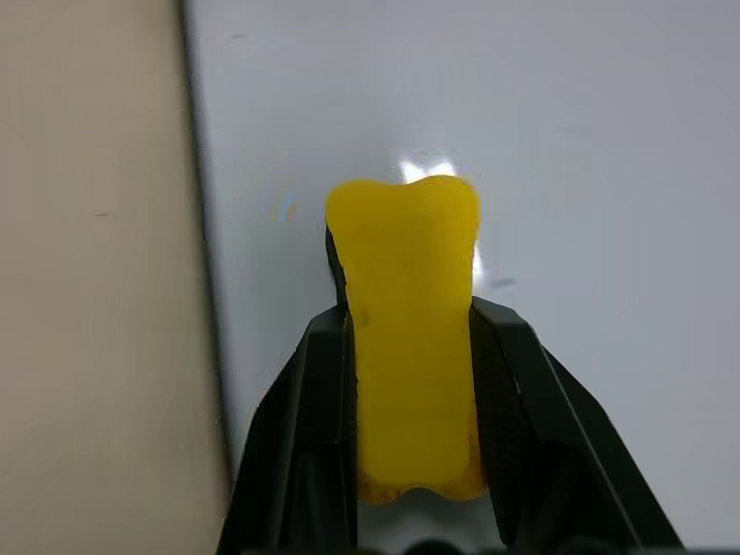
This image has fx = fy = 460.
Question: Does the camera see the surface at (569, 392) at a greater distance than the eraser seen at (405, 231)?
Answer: No.

